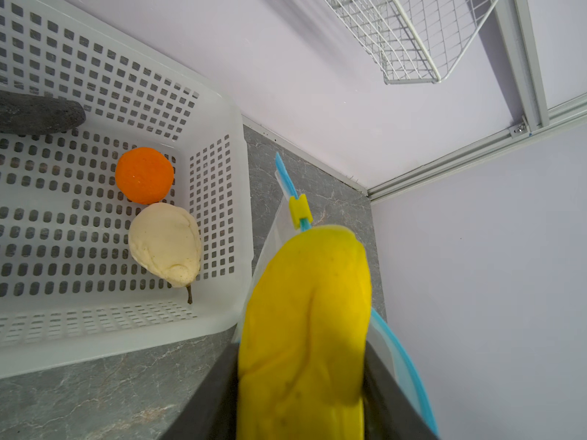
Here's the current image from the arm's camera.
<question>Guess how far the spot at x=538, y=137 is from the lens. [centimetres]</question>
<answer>About 52.5 centimetres from the camera.</answer>
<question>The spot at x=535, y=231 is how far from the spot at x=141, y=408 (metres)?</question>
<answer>Looks like 0.717 metres.</answer>
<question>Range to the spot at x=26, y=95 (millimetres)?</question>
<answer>227 millimetres or so.</answer>
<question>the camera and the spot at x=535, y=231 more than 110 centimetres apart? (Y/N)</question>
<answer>N</answer>
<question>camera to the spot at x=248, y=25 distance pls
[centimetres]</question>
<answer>The camera is 35.1 centimetres from the spot at x=248, y=25.</answer>
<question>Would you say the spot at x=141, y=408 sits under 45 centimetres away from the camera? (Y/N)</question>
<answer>Y</answer>
